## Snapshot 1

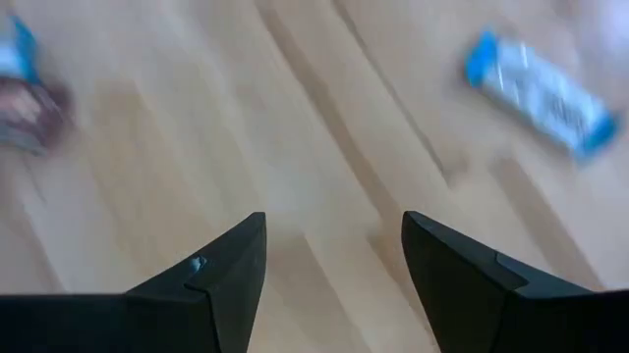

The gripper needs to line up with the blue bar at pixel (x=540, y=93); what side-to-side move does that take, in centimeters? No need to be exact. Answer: Roughly 12 centimetres to the right.
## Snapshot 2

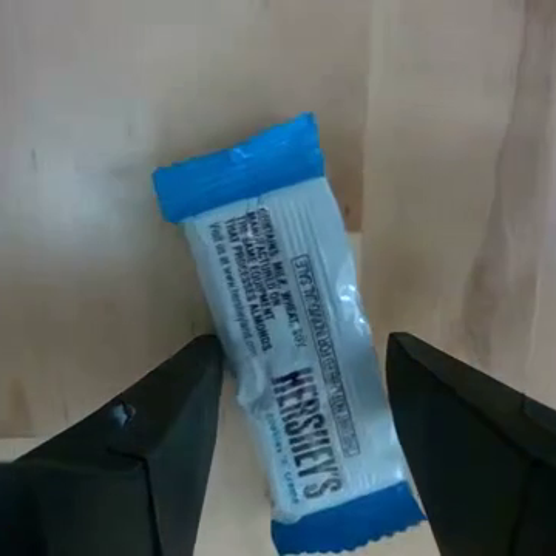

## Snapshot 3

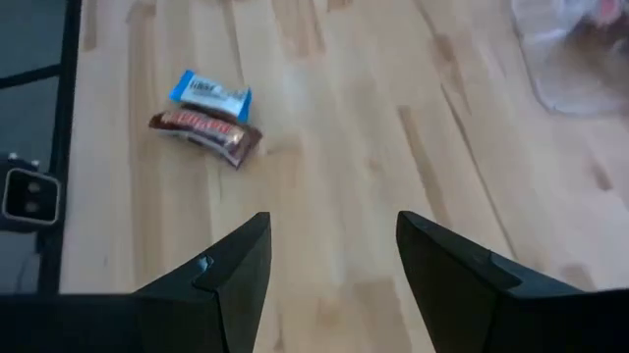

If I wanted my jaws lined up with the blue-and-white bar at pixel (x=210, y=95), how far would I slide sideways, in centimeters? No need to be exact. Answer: That's 10 centimetres to the left.
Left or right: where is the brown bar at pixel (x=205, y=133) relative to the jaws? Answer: I'm going with left.
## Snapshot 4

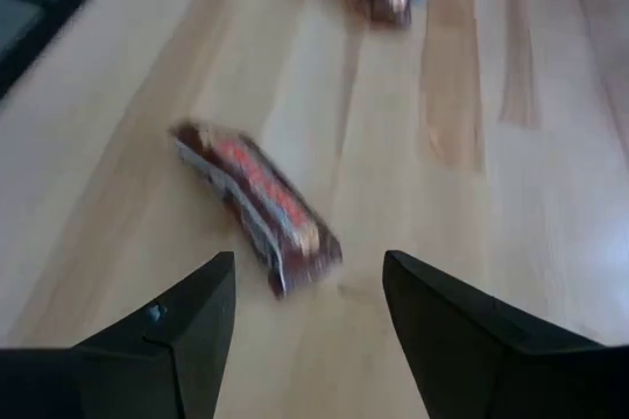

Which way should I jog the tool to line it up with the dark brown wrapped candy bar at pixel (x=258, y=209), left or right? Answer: Left.
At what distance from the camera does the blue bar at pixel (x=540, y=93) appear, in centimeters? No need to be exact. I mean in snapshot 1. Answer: Maybe 18 centimetres.
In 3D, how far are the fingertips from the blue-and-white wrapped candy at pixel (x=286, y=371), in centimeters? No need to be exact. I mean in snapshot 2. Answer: I'd put it at 1 centimetre.
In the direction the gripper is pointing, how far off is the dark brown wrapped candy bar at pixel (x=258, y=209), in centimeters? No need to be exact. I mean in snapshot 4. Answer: The dark brown wrapped candy bar at pixel (x=258, y=209): 6 centimetres.
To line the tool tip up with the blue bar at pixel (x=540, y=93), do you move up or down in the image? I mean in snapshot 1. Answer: Looks like up.
